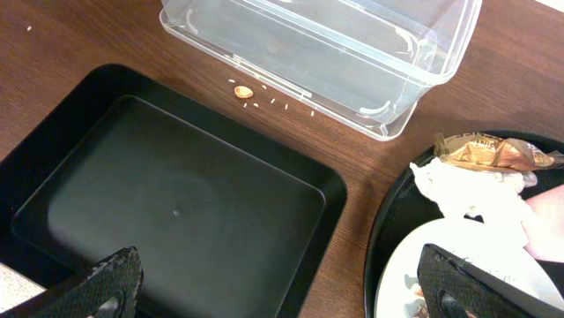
Someone directly behind the camera, looking where it looks, wants to face the white tissue. Should they turn left or right?
[A] right
[B] left
-> A
If the camera image were mistakenly flipped horizontally, would the white tissue appear to the left or right of the gripper?
[A] left
[B] right
-> A
